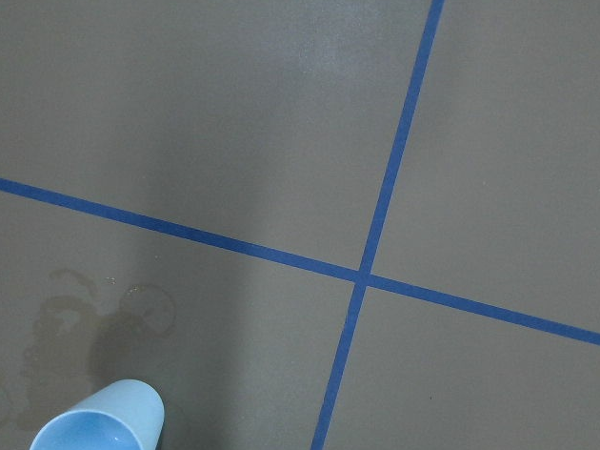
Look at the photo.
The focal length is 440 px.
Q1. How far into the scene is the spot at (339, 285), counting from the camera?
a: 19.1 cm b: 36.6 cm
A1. b

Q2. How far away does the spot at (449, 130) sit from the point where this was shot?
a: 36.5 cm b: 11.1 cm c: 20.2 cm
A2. a

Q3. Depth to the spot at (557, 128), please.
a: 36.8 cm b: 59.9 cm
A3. a

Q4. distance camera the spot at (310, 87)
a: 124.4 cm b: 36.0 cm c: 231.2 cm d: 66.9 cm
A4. b

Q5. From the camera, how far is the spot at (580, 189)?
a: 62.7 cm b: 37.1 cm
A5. b

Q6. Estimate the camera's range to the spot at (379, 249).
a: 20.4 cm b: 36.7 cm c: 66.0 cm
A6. b

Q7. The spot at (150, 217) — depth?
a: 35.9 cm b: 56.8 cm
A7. a

